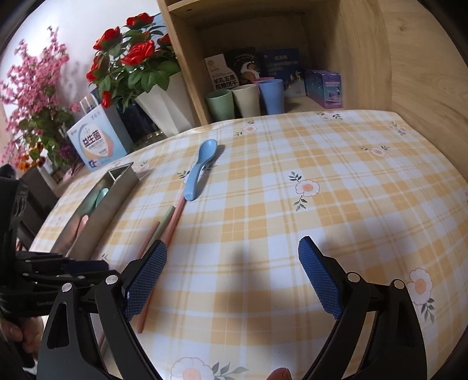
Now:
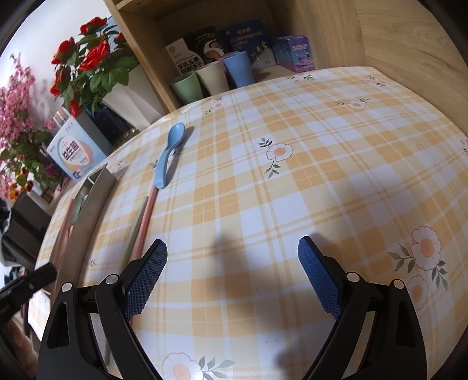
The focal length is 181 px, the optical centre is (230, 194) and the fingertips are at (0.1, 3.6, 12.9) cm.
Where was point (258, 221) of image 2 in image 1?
[283, 247]
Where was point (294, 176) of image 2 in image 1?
[318, 212]
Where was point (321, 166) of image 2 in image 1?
[342, 206]
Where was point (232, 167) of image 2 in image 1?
[263, 194]
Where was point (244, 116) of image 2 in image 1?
[275, 145]
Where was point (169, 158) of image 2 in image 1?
[200, 173]
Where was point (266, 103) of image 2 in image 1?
[296, 136]
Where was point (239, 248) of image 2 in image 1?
[264, 269]
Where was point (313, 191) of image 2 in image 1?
[333, 228]
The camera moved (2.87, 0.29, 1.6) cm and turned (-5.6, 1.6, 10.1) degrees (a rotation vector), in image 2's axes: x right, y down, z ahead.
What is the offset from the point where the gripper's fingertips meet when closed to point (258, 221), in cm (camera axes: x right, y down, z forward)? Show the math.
Same point in image 1: (283, 247)
Lens distortion: too large to triangulate
Depth by eye ≈ 14.8 cm
Right of the camera = (x − centre x) × depth ÷ focal length = (258 − 230) × 14.8 ÷ 181 = 2.3 cm
Down from the camera = (y − centre y) × depth ÷ focal length = (221 − 194) × 14.8 ÷ 181 = 2.2 cm
Offset = (right, down, depth) − fingertips = (2.3, 2.2, 14.8) − (0.1, 3.6, 12.9) = (2.2, -1.4, 1.9) cm
If I closed now, would that point be between the fingertips? no
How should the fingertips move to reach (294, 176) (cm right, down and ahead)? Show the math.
Same point in image 1: (318, 212)
Lens distortion: too large to triangulate
Depth by eye ≈ 16.3 cm
Right of the camera ≈ 6.0 cm
Down from the camera ≈ -1.7 cm
Offset = (right, down, depth) − fingertips = (6.0, -1.7, 16.3) − (0.1, 3.6, 12.9) = (5.9, -5.3, 3.4) cm
If I closed now, would that point be between the fingertips? no
